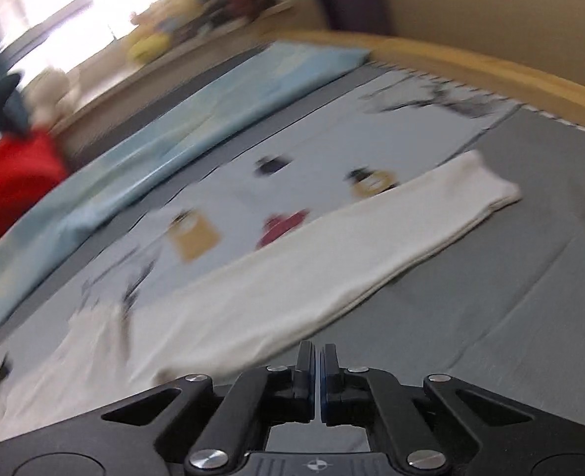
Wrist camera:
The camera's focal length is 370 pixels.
**Question:** The wooden bed rail located at (545, 82) is less than 30 cm from camera, true? Yes or no?
**Answer:** No.

**Question:** Has the spot at pixel (333, 233) got more than 30 cm of space between it and the camera? Yes or no?
**Answer:** Yes.

**Question:** Give me the range from the camera to the spot at pixel (479, 121). Reply in plain English.
**Answer:** The spot at pixel (479, 121) appears at a camera distance of 50.1 cm.

**Question:** Camera-to-grey sheet located at (569, 270) range? Reply in plain English.
**Answer:** Seen from the camera, the grey sheet located at (569, 270) lies at a depth of 28.3 cm.

**Question:** From where this photo was taken, how far away is the spot at pixel (86, 132)? Reply in plain English.
**Answer:** The spot at pixel (86, 132) sits 119.2 cm from the camera.

**Question:** Roughly how much farther back than the spot at pixel (267, 192) is the spot at pixel (393, 34)? Reply in plain English.
**Answer:** Subtracting the depth of the spot at pixel (267, 192) from that of the spot at pixel (393, 34) gives 64.5 cm.

